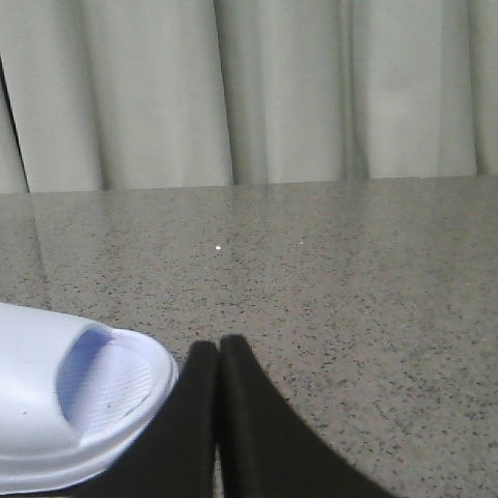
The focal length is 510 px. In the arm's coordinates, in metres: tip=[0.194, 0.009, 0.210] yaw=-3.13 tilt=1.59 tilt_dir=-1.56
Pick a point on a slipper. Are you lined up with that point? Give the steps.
Slipper: pixel (9, 398)
Going straight down, the gripper lands: below the picture
Gap right in the picture ~ -0.088 m
Gap up in the picture ~ 0.074 m
Picture right, in the arm's axes = (cos(yaw), sin(yaw)) = (cos(-3.13), sin(-3.13)) = (-1.000, -0.012)
Picture up, in the arm's axes = (-sin(yaw), cos(yaw)) = (0.012, -1.000)
Move = gap right * picture right + gap up * picture up = -0.088 * (-1.000, -0.012) + 0.074 * (0.012, -1.000) = (0.089, -0.073) m
New position = tip + move = (0.194, 0.009) + (0.089, -0.073) = (0.283, -0.064) m
Distance to move = sqrt(0.089**2 + (-0.073)**2) = 0.115 m
Lined up (within 0.02 m)? 0.115 >= 0.02, so no
